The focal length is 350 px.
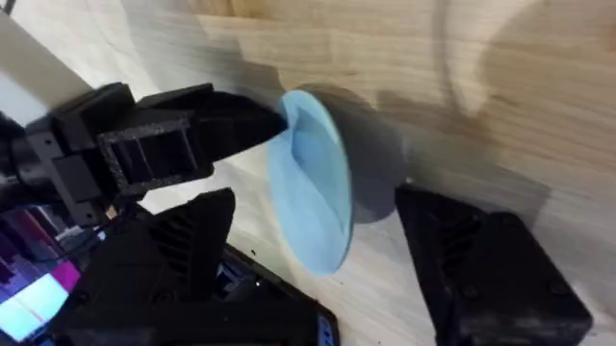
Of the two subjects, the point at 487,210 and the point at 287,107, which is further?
the point at 287,107

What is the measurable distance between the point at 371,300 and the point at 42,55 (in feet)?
0.965

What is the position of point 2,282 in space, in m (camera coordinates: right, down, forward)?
(-1.357, 0.502, 1.540)

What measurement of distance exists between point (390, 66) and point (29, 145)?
20.8 centimetres

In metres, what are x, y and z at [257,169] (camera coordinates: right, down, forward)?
(-0.048, 0.001, 0.307)

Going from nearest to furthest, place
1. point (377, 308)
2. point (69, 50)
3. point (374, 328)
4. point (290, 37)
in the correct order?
point (290, 37)
point (377, 308)
point (374, 328)
point (69, 50)

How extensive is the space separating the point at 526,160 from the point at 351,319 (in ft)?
0.825

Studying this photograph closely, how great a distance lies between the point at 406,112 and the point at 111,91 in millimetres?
179

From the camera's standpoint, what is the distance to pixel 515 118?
0.146 metres

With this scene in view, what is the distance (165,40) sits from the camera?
0.293m

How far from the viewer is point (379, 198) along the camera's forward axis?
22.6 centimetres

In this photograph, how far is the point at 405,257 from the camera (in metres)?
0.241

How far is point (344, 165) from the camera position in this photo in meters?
0.171

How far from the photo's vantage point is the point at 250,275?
1.398 ft

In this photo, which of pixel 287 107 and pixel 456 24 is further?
pixel 287 107

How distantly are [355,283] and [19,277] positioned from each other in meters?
1.900

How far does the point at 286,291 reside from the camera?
396 mm

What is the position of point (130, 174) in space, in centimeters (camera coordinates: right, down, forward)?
(-10.2, 0.4, 19.7)

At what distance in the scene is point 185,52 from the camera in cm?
28.2

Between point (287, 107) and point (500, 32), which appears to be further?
point (287, 107)

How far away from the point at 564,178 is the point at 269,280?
1.084 ft

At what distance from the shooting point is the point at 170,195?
1.672ft

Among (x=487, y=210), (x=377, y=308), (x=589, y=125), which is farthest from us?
(x=377, y=308)
